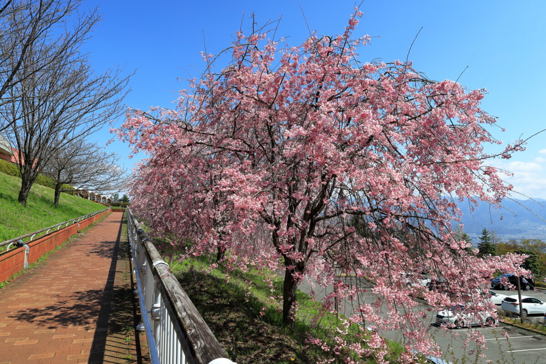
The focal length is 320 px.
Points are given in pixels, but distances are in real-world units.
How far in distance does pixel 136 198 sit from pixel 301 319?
2181 centimetres

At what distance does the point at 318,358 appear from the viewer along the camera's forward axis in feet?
22.3

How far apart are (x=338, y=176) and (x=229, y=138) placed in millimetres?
3309

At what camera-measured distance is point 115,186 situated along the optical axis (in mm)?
28250

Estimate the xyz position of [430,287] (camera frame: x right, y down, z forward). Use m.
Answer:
(3.13, 2.10, 6.39)

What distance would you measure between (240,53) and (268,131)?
1.82m

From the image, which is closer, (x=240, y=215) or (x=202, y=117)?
(x=240, y=215)

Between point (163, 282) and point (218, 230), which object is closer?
point (163, 282)

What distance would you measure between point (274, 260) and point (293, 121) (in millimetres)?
3208

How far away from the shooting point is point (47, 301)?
19.3ft

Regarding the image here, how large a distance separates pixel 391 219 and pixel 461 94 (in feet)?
8.36

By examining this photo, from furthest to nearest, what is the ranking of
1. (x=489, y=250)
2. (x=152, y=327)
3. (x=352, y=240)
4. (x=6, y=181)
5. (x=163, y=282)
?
(x=489, y=250), (x=6, y=181), (x=352, y=240), (x=152, y=327), (x=163, y=282)

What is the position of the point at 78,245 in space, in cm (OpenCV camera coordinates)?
(-780, 257, 1292)

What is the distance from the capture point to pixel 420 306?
721cm

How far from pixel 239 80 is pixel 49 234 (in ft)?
27.3

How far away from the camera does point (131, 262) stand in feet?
33.3

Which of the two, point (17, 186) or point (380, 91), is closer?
point (380, 91)

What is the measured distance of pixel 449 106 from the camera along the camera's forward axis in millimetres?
5652

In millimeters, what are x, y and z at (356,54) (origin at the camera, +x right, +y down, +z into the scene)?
(1672, -2570, 6473)

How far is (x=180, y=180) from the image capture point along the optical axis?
823 centimetres

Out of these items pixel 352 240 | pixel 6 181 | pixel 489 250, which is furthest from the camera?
pixel 489 250

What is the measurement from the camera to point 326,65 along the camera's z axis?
6.38m

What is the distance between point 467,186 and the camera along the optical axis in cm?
583
